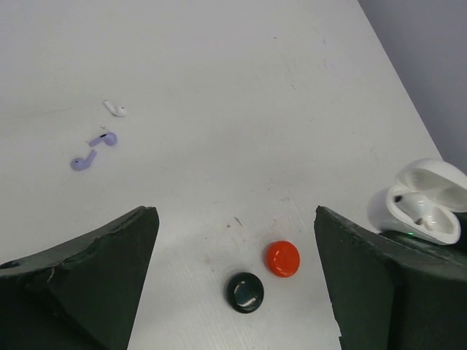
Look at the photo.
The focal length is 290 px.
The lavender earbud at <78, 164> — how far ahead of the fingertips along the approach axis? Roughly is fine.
The lavender earbud at <78, 164> is 0.14 m ahead.
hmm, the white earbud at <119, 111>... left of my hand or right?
I'm going with left.
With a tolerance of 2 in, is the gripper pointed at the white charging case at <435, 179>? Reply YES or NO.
NO
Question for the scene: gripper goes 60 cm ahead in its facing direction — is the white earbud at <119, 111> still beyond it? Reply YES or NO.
NO
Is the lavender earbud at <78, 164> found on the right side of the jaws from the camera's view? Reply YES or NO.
NO
